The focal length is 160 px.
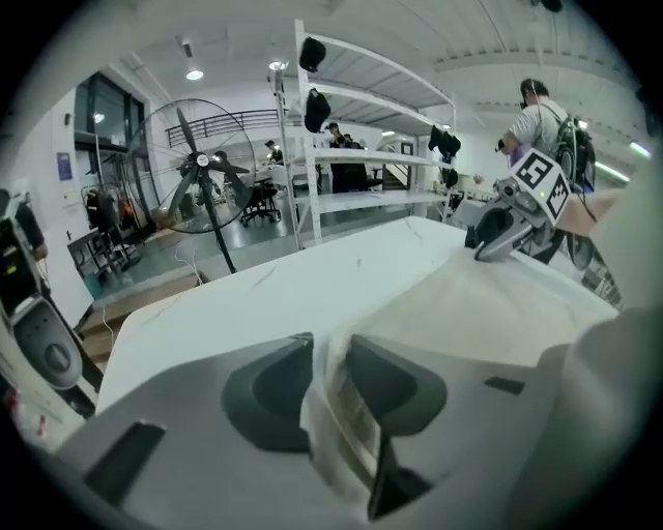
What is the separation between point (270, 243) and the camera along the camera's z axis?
1.564 meters

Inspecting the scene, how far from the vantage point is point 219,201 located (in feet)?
2.661

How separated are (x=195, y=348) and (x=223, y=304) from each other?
0.212 ft

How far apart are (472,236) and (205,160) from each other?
1086mm

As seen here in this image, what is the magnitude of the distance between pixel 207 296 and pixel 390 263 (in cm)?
27.4

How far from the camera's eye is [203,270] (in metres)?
1.296

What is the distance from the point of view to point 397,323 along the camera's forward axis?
5.48 inches

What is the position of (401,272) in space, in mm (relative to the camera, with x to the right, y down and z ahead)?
(102, 16, 213)

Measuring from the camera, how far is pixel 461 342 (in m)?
0.117

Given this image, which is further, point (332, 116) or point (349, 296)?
point (332, 116)

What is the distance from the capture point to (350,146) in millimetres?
2375

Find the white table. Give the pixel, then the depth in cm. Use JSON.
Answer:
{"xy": [259, 294], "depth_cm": 18.9}

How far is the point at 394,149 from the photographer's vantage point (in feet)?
4.233

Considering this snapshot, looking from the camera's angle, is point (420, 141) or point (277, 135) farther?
point (277, 135)

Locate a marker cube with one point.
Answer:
(540,177)

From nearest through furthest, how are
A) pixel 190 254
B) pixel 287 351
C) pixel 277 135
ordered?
pixel 287 351, pixel 190 254, pixel 277 135

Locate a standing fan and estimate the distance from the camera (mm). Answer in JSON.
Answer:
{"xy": [200, 167], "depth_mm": 599}

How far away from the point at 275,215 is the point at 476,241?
244.6 centimetres

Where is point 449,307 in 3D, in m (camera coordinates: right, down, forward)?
(0.129, 0.051, 0.143)

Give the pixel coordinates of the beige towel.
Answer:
[498, 301]

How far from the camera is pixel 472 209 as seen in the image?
1.170m
